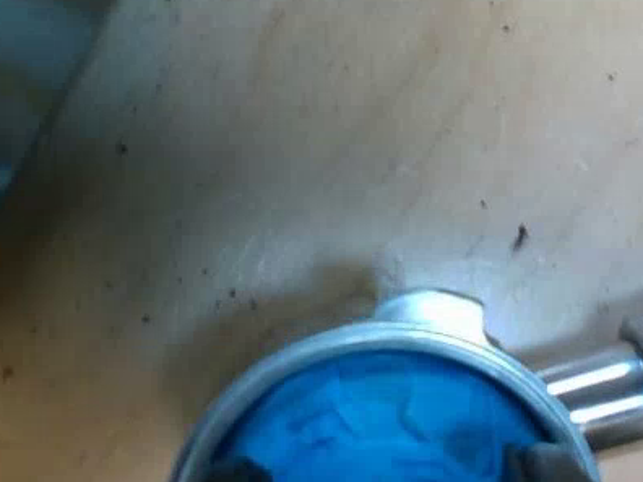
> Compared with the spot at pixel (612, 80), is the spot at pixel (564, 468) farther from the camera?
No.
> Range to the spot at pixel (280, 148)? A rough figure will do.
Along the camera's viewing axis, the spot at pixel (280, 148) is 165mm out.
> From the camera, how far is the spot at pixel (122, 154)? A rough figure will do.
In this image, the depth of the spot at pixel (122, 154) is roughly 163mm.
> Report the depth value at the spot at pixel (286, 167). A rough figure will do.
From the look of it, the spot at pixel (286, 167) is 165mm from the camera.
